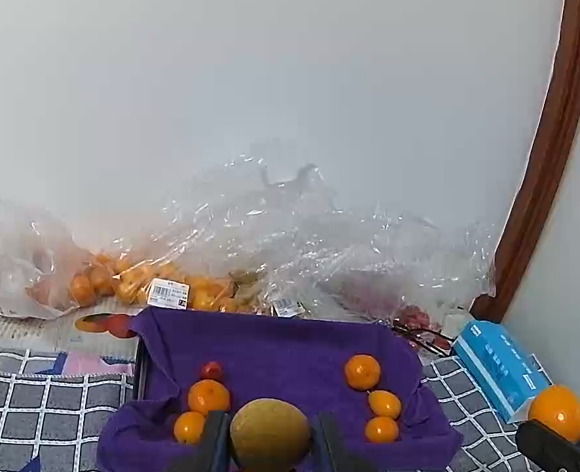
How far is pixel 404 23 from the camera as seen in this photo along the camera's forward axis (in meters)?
0.547

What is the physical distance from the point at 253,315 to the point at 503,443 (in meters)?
0.354

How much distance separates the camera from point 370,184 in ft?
2.099

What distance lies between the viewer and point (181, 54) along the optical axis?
0.490 m

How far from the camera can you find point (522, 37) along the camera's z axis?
0.597m

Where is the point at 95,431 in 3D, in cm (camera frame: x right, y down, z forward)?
(-17.5, 16.7, 29.9)

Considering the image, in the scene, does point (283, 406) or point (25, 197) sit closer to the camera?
point (283, 406)

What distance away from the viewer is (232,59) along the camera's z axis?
1.681 feet

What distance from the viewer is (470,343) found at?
0.528m

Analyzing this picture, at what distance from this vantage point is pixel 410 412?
0.407 meters

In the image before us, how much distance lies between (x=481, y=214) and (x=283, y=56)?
466 mm

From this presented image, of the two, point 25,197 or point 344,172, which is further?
point 344,172

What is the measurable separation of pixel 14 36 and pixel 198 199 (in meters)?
0.360

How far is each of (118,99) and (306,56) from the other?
0.261 metres

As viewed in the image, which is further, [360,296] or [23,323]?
[360,296]

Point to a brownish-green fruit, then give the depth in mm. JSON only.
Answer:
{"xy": [269, 437], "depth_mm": 103}

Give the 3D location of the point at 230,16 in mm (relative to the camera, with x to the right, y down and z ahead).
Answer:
(-74, -303, 487)

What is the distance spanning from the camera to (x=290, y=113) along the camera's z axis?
0.563 metres
